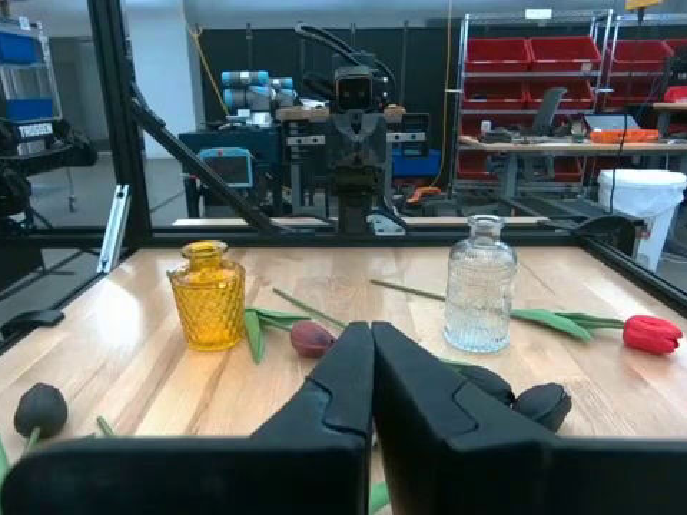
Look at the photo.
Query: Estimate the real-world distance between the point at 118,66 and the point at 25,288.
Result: 260 centimetres
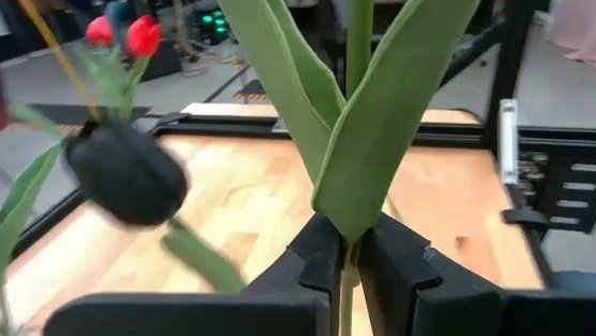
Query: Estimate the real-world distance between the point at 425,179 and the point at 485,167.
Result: 13 centimetres
